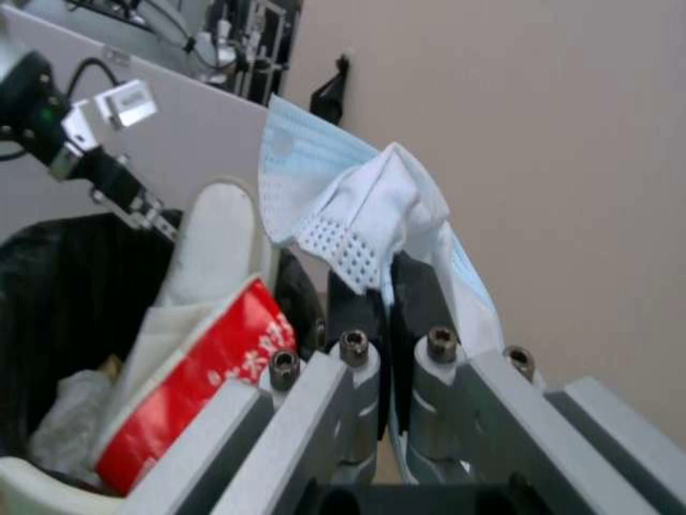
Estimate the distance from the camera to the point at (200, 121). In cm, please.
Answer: Around 78.6 centimeters
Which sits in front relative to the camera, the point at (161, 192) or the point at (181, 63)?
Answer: The point at (161, 192)
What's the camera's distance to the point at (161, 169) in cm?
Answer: Around 78.0 centimeters
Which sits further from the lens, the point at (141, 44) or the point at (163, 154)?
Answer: The point at (141, 44)
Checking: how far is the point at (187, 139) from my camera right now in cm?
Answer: Around 78.6 centimeters
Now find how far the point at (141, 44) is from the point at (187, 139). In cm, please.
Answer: Around 44.4 centimeters
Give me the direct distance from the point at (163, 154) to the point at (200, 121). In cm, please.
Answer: Around 9.7 centimeters
